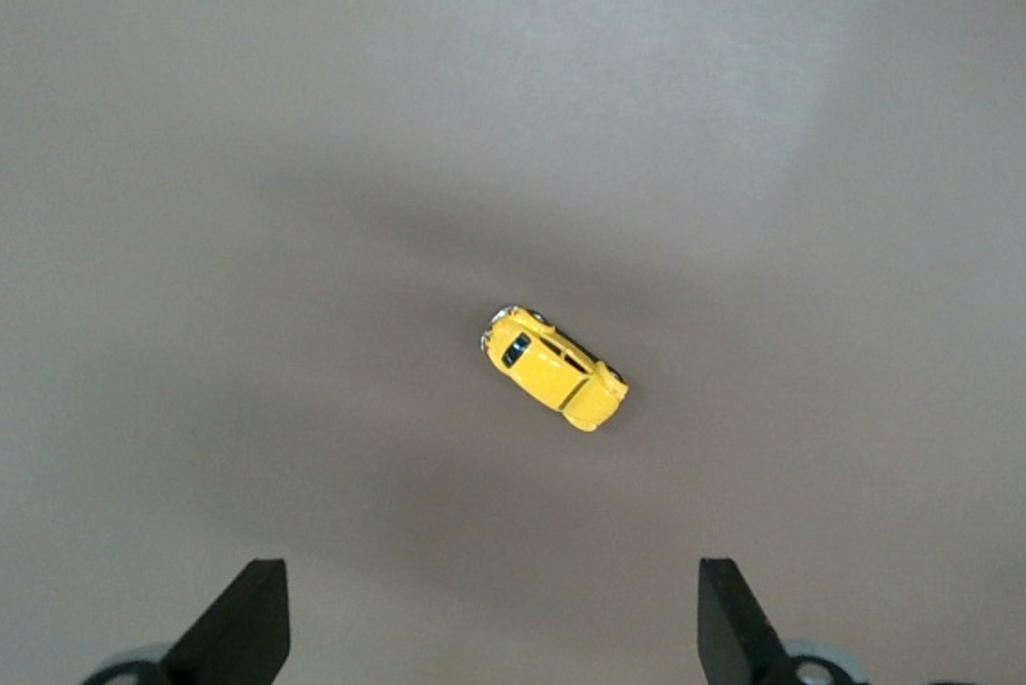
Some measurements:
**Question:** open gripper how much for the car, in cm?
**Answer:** 4.8 cm

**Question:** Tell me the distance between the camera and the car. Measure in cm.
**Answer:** 46.8 cm

